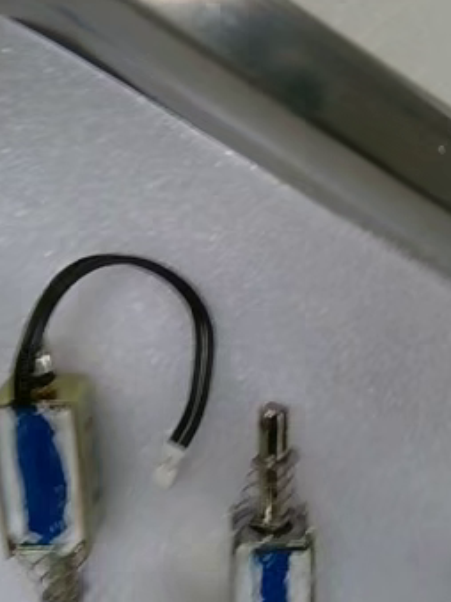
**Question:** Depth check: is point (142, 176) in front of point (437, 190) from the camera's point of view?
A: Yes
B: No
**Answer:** B

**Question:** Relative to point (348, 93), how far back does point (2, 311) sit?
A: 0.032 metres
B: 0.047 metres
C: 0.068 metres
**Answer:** A

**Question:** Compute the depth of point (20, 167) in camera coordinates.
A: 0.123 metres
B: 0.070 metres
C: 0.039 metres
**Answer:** A

